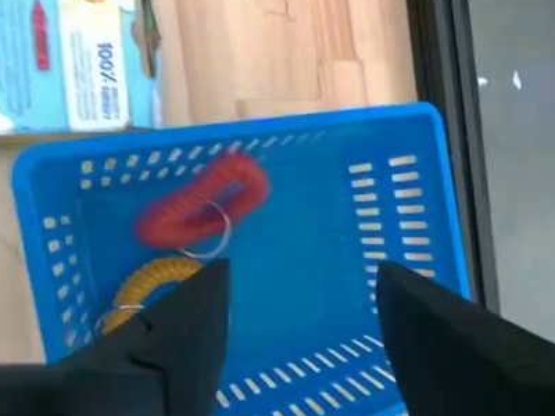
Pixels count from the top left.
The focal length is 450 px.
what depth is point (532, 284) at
Approximately 151.6 cm
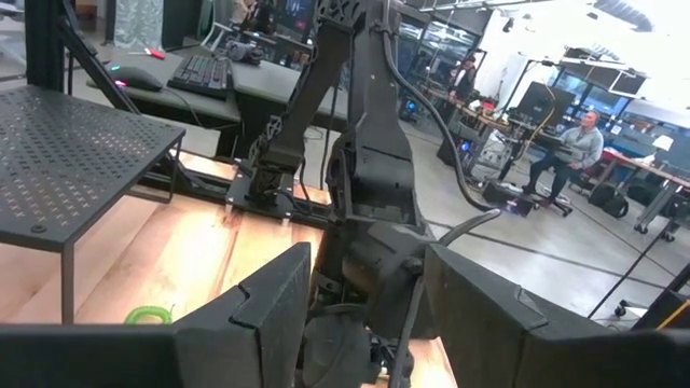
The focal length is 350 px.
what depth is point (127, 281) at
Approximately 42.5 cm
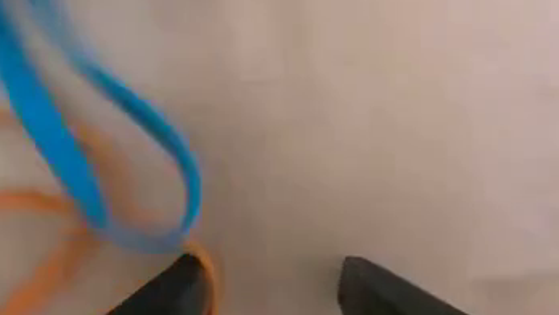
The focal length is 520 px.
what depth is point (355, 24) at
Approximately 10.5 cm
